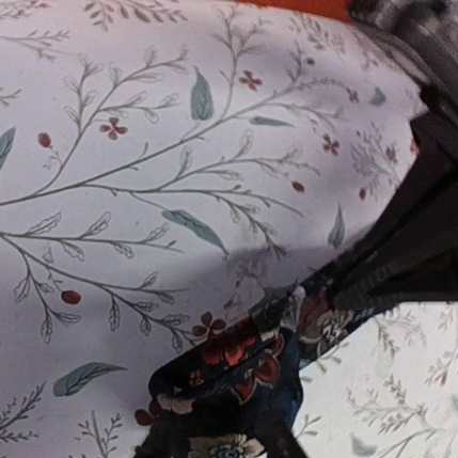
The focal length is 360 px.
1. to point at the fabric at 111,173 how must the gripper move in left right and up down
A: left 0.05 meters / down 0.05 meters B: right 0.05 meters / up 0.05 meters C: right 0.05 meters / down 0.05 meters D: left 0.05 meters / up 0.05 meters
D
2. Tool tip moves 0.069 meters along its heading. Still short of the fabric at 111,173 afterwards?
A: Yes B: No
A
